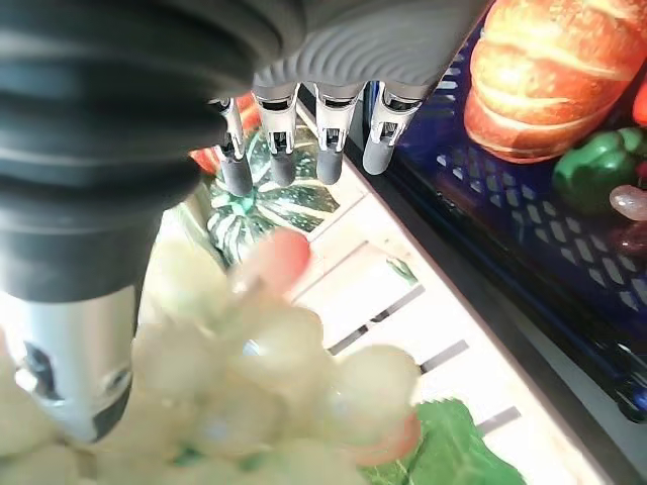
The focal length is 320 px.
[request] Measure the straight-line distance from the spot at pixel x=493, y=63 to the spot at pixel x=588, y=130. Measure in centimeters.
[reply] Best guess: 10.1 cm.
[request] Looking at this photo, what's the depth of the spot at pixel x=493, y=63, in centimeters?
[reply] Depth: 26.6 cm.
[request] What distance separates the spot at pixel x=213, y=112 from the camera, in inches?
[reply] Around 2.2 in.
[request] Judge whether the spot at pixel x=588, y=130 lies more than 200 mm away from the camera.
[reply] yes
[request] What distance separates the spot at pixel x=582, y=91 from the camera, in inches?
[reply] Close to 9.7 in.
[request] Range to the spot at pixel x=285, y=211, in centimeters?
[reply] Close to 36.7 cm.
